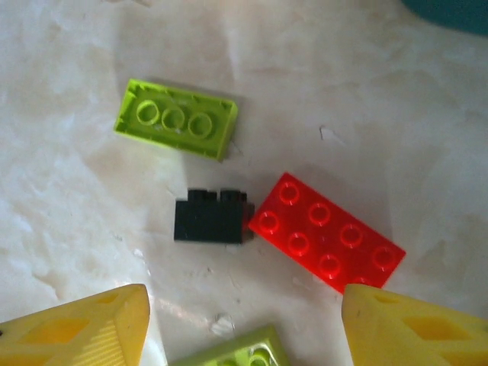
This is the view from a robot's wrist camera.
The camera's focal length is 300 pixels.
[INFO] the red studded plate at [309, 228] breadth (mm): 30
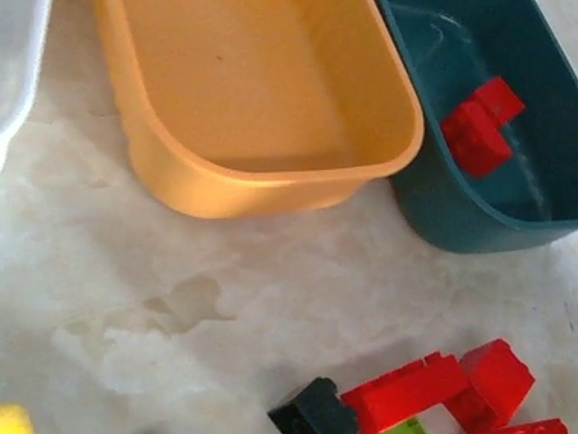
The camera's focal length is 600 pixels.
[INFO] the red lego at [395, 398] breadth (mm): 23
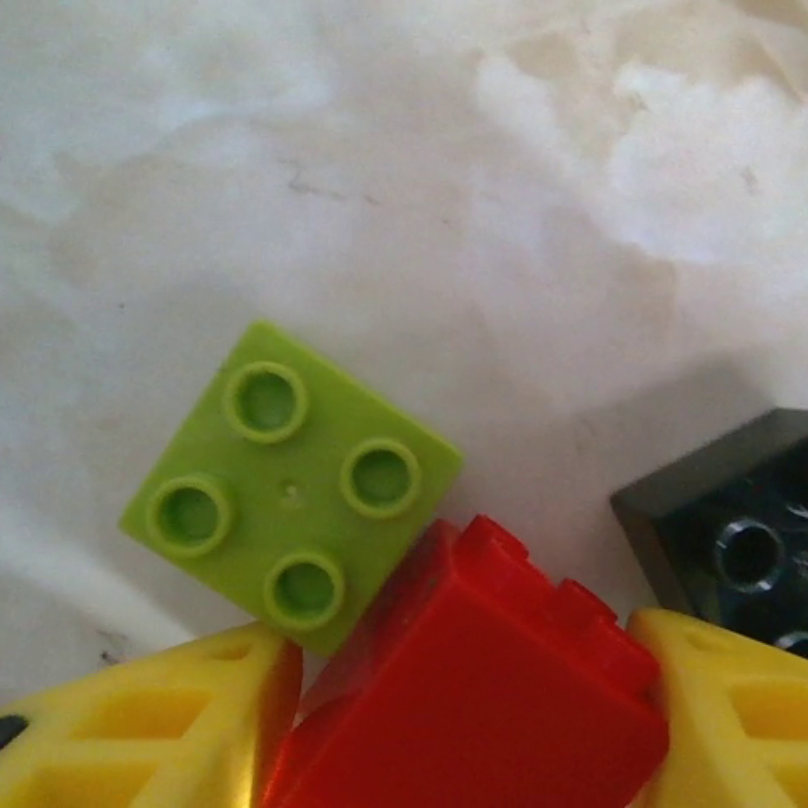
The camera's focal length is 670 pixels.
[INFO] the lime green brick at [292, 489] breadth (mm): 30
